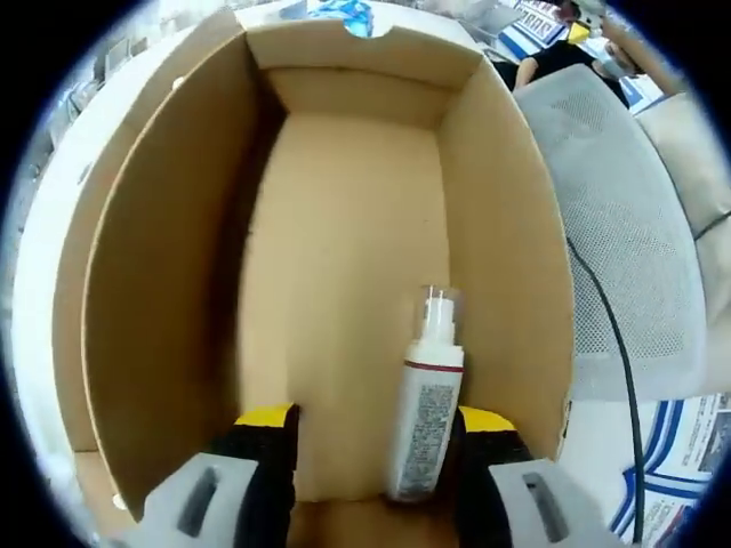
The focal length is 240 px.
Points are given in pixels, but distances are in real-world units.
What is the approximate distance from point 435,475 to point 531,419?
0.209 feet

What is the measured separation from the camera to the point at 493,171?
0.098 meters

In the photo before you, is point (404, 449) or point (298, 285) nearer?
point (404, 449)

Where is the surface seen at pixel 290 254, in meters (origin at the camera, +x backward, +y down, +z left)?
(-0.131, -0.025, 0.050)

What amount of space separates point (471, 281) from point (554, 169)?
24.8cm

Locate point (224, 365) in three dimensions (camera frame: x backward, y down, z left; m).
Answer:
(-0.115, 0.040, 0.088)

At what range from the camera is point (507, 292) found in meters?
0.094

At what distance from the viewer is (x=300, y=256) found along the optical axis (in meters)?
0.132

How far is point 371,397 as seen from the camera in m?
0.129

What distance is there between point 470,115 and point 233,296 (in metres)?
0.181

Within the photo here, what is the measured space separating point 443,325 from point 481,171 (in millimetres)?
86

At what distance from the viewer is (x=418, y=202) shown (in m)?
0.152

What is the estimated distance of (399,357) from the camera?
0.135 meters

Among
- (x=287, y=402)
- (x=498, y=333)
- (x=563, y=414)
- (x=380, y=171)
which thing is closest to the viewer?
(x=563, y=414)

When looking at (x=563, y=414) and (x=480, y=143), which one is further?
(x=480, y=143)

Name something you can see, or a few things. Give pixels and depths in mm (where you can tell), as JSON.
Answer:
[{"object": "white spray bottle", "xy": [428, 394], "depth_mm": 107}, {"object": "black cable", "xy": [626, 365]}, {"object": "grey mesh chair", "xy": [618, 228]}, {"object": "open brown cardboard shoe box", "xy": [160, 285]}]

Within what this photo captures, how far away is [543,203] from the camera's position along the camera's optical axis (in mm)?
70

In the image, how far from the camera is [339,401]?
4.94 inches
